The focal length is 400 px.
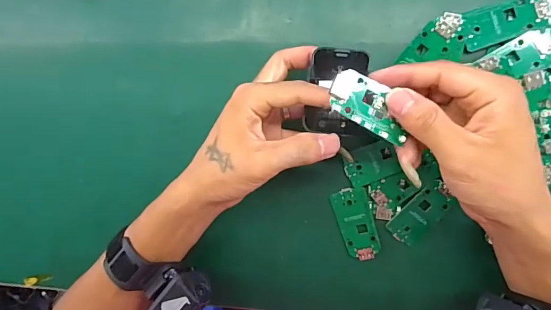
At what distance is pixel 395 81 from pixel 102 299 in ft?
0.932

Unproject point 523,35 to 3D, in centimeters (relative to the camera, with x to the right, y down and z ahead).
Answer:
(19.3, -9.3, 30.9)

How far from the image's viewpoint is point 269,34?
351 mm

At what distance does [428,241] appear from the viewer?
34.3 centimetres

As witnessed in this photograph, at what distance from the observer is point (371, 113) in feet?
0.854

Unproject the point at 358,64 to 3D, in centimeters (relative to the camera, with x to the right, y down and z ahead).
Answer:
(6.2, -6.7, 29.4)

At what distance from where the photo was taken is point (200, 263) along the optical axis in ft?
1.153

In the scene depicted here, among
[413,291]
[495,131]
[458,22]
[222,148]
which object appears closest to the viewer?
[495,131]

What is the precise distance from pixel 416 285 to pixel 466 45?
20.7 cm

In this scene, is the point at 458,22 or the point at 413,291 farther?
the point at 413,291

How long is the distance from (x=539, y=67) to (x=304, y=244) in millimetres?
241

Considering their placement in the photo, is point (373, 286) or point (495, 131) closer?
point (495, 131)

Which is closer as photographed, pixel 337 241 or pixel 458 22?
pixel 458 22

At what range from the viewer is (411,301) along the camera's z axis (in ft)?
1.151

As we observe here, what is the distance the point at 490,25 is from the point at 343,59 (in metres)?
0.125

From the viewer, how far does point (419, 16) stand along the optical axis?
330mm

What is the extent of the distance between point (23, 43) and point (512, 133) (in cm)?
43.7

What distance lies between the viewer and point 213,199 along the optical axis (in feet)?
0.950

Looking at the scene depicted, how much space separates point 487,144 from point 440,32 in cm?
12.3

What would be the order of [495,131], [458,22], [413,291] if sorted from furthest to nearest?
[413,291], [458,22], [495,131]

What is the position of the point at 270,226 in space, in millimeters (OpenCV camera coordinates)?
(-5, 66, 367)

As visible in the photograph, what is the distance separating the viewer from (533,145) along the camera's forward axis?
0.240 m

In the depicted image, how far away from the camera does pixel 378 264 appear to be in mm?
359
